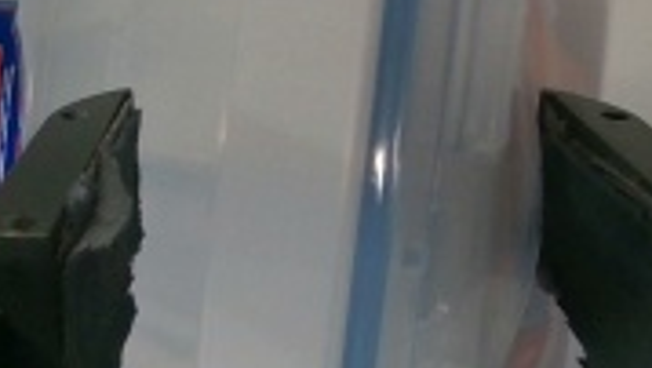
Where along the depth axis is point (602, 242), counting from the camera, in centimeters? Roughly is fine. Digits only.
8

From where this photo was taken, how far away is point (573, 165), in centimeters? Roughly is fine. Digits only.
9

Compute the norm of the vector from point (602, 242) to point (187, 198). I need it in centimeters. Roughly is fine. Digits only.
5

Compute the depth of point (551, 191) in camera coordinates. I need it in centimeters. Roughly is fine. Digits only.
9

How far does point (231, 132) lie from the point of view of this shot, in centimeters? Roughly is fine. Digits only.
9

